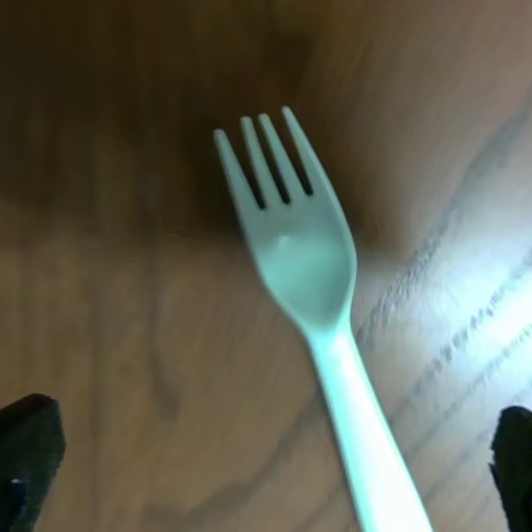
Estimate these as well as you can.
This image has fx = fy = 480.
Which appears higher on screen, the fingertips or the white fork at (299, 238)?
the white fork at (299, 238)

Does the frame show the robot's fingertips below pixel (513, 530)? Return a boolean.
false

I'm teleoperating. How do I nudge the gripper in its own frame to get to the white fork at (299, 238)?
right by 0.6 cm / up by 2.6 cm / forward by 4.3 cm

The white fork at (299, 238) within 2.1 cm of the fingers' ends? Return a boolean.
false

